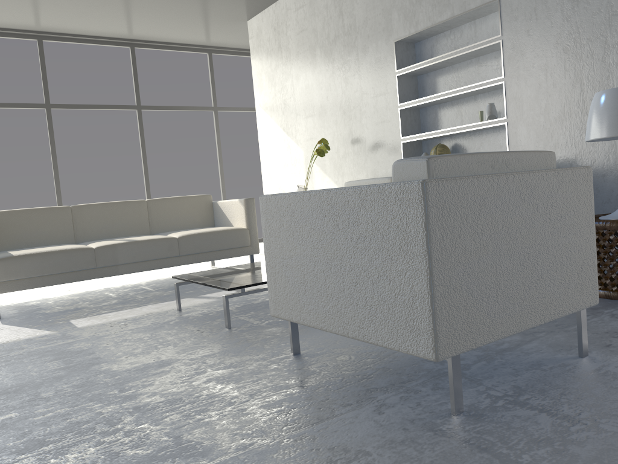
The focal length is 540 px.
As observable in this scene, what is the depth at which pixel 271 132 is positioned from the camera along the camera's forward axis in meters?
5.66

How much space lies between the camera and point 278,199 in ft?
5.88

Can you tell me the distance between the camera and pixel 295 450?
123 cm

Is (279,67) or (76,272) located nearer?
(76,272)

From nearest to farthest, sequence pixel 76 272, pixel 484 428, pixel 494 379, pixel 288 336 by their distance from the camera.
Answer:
pixel 484 428 < pixel 494 379 < pixel 288 336 < pixel 76 272

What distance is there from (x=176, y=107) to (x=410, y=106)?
11.3 ft

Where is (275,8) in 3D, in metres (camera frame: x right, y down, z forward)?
(-0.33, -2.22, 5.33)

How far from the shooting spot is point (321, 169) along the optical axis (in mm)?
4992

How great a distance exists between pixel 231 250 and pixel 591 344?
274cm

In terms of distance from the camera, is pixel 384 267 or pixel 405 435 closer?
pixel 405 435

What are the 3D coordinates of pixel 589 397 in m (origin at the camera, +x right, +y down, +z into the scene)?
(0.72, 0.43, 1.38)

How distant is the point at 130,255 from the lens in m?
3.61

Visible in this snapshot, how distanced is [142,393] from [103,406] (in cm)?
12

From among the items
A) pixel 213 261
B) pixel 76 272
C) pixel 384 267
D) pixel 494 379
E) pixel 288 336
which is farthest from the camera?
pixel 213 261

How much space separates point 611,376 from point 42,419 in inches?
64.3

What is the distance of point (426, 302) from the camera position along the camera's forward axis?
1280mm

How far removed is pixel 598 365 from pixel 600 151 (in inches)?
66.4

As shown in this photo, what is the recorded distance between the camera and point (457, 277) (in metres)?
1.31

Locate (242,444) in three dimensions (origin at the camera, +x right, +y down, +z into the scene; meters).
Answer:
(-0.16, 0.51, 1.29)

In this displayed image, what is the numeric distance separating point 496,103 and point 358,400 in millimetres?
2757

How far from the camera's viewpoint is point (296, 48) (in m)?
5.11

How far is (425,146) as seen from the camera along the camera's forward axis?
165 inches

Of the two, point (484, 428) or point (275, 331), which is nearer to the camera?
point (484, 428)
